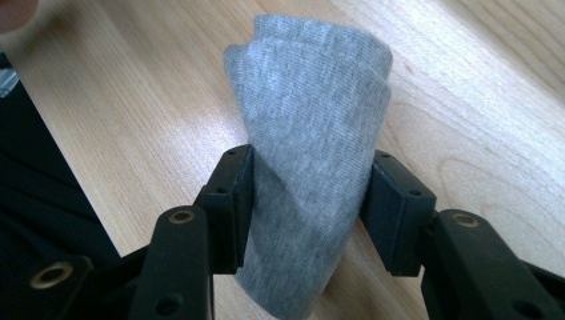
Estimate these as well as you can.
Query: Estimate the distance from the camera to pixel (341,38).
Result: about 0.084 metres
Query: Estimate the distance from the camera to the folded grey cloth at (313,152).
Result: about 0.084 metres
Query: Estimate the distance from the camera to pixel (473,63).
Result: about 0.108 metres
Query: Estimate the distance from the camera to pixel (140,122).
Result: about 0.143 metres
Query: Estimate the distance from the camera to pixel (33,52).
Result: about 0.165 metres
